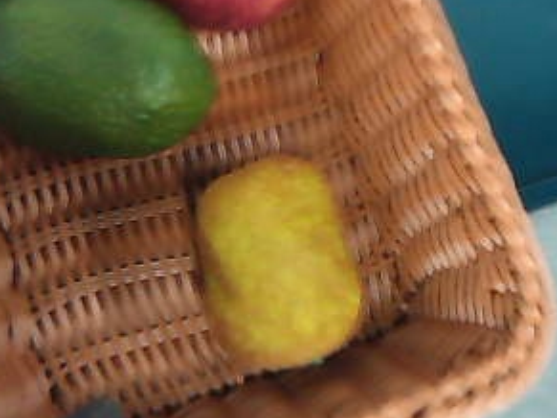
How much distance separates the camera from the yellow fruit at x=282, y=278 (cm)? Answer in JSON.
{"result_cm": 27.4}

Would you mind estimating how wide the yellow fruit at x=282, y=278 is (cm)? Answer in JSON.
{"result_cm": 4.7}

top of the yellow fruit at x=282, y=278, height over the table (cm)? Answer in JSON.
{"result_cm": 5.6}

